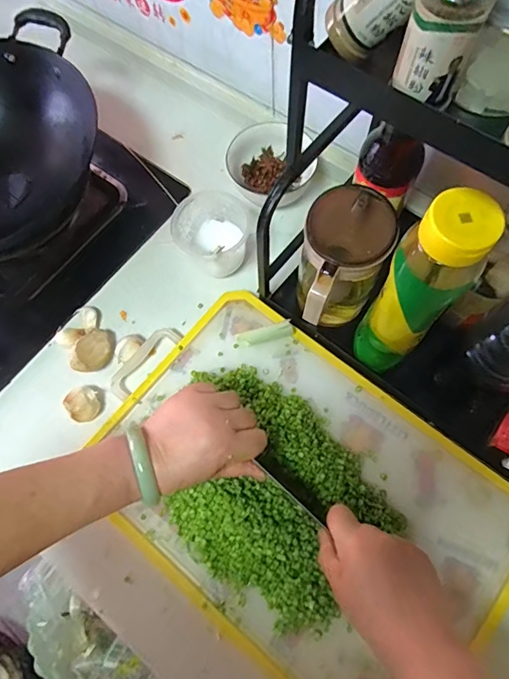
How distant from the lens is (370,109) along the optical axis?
0.398 meters

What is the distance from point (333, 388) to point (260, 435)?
13.9 cm

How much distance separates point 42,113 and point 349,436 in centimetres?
55.8

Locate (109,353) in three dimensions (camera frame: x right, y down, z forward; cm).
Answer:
(-18.0, 1.7, 53.9)

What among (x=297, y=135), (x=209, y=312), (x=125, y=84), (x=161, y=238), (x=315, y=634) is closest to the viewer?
(x=297, y=135)

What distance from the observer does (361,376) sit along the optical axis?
510 mm

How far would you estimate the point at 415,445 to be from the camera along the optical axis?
476 mm

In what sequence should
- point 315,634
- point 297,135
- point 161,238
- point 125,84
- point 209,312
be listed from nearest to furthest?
point 297,135
point 315,634
point 209,312
point 161,238
point 125,84

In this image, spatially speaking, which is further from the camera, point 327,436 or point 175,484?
point 327,436

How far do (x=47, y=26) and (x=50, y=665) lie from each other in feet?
2.508

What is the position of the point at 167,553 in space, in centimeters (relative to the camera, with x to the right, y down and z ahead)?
(-9.2, 22.6, 45.8)

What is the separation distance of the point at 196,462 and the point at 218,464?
0.73 inches

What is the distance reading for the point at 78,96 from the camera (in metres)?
0.529

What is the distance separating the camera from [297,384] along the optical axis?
0.508m

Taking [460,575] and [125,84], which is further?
[125,84]

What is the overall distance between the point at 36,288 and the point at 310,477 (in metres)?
0.419

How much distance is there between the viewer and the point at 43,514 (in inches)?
12.52

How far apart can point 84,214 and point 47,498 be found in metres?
0.414

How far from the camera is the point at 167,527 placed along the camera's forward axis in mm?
463

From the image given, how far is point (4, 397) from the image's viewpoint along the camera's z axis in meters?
0.540

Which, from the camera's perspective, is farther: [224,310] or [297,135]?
[224,310]

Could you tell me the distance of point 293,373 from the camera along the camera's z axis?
1.676 ft

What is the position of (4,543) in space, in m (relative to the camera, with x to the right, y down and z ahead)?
(-0.173, 0.141, 0.300)
